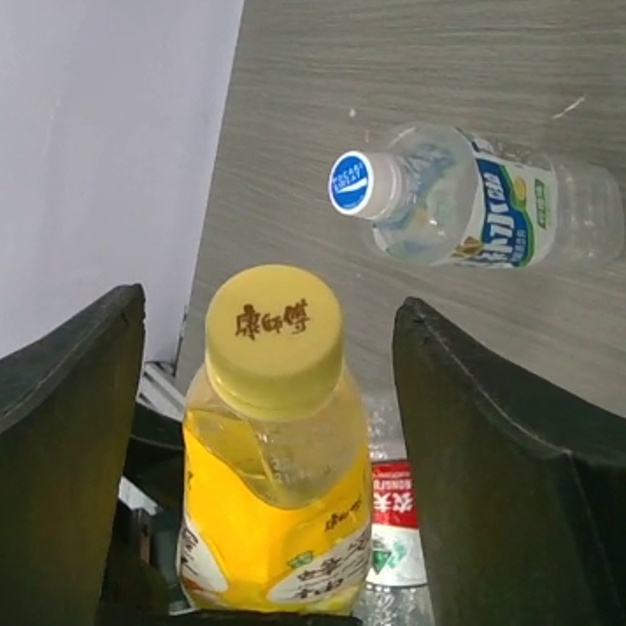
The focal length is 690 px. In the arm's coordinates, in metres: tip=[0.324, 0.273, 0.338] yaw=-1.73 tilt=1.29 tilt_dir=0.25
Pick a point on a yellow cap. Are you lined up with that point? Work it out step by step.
Yellow cap: pixel (272, 328)
Going straight down, the gripper lands at: (265, 310)
Gap right in the image ≈ 0.006 m
Gap up in the image ≈ -0.004 m
Image right, in the arm's axes = (cos(yaw), sin(yaw)) = (cos(-1.73), sin(-1.73)) = (-0.159, -0.987)
Image up, in the arm's axes = (-sin(yaw), cos(yaw)) = (0.987, -0.159)
Move = gap right * image right + gap up * image up = 0.006 * (-0.159, -0.987) + (-0.004) * (0.987, -0.159) = (-0.005, -0.005) m
Target = tip + move = (0.324, 0.273) + (-0.005, -0.005) = (0.319, 0.268) m
Distance to move = sqrt((-0.005)^2 + (-0.005)^2) = 0.007 m
Lined up (within 0.02 m)? 0.007 < 0.02, so yes
